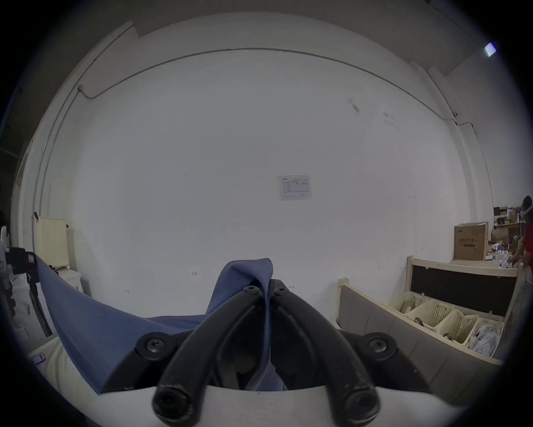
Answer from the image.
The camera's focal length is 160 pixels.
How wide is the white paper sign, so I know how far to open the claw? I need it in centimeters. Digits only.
21.3
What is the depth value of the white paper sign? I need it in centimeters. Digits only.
99.6
